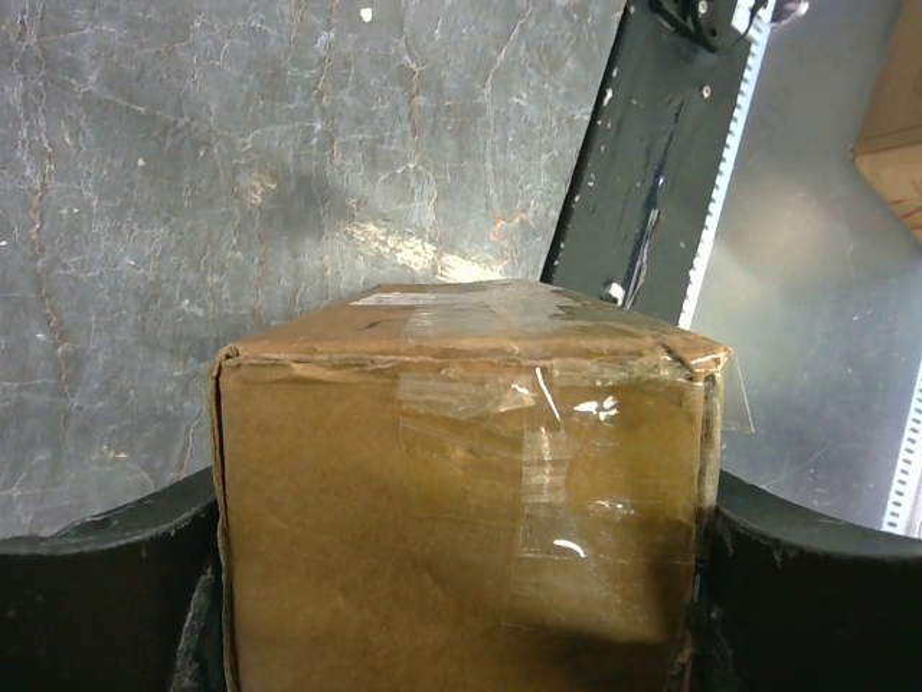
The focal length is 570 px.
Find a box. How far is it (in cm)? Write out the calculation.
Location: (461, 476)
Endpoints: (216, 485), (716, 485)
Span in pixels = 716 - 216 = 500 px
Actual span ≈ 7.1 cm
Depth = focal length · actual span / span in pixels = 570 · 7.1 / 500 = 8.1 cm
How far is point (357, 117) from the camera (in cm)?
29.3
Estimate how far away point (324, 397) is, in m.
0.076
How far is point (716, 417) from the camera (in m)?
0.080
